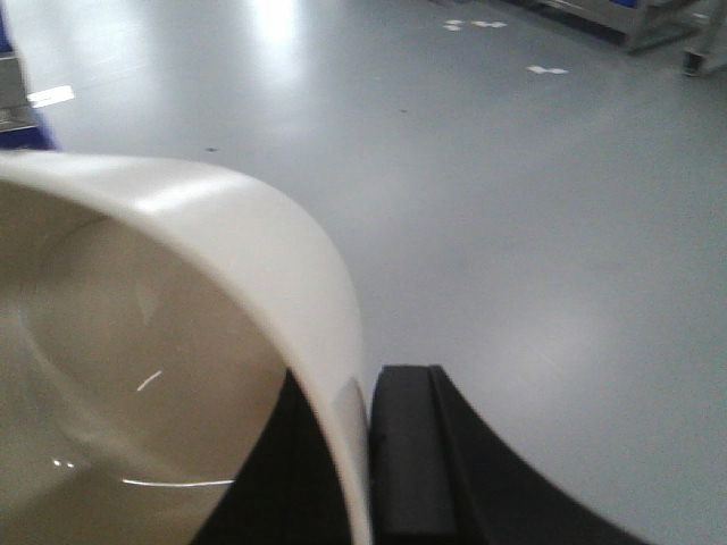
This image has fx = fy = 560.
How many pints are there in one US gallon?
Eight pints

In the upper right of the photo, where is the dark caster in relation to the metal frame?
Under the metal frame

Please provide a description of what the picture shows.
The picture shows a pale, rounded, hollow object close to the camera beside a black gripper part, with a shiny grey surface, a metal frame and some blue items beyond.

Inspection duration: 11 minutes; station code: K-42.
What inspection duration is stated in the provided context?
11 minutes

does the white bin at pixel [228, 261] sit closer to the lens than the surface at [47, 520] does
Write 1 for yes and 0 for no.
1

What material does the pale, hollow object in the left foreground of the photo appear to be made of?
It appears to be made of smooth, glossy plastic.

